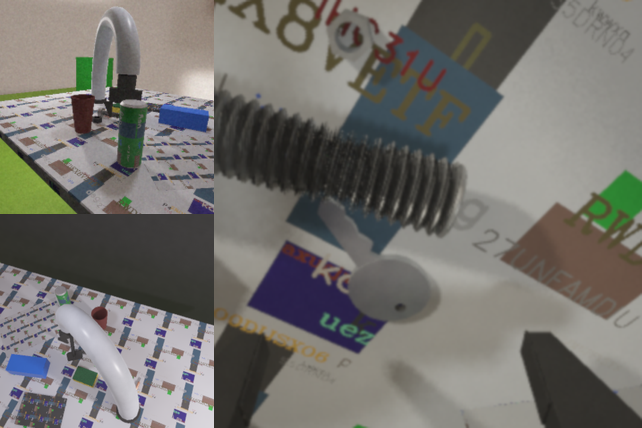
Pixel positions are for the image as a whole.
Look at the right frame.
1. Tell which is farther away: the spot at (412, 343) or the nut located at (337, 42).
spot at (412, 343)
2. please estimate depth for the spot at (374, 135)
I need it in m. No need to be exact.
0.12
3. Am I right that the spot at (293, 28) is closer to the camera than the spot at (293, 295), or not?
yes
4. Say whether the key located at (377, 272) is located less than 0.076 metres from the camera that shot this.
no
5. Please report the distance between the lens and the spot at (519, 298). I need it in m. No need to be exact.
0.16
6. Find the distance between the spot at (284, 235) and the camera. I need it in m. No need to be exact.
0.14
7. How far does the spot at (233, 201) lie from the point of view of this shot? I need it in m. No need to be exact.
0.13
